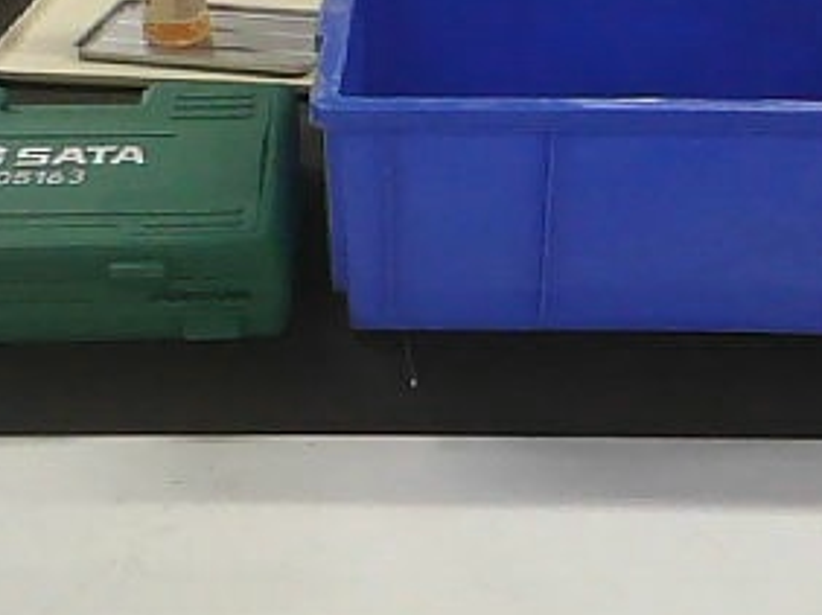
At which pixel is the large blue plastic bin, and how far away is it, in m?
(564, 132), 0.864 m
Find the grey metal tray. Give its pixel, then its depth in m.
(281, 42), 1.384 m
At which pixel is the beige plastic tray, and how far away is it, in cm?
(48, 42), 138.0 cm
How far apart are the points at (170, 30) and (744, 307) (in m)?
0.65
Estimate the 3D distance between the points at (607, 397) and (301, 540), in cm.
21.9
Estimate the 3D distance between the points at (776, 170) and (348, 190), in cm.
26.4
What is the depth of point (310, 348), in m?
0.95
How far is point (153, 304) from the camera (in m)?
0.92
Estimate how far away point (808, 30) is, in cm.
117.3
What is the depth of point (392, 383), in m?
0.92
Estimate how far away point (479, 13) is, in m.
1.19
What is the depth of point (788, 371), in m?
0.93
